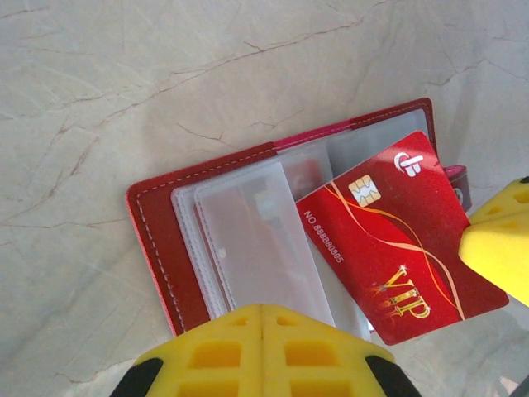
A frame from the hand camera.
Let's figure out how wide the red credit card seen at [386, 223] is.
approximately 53 millimetres

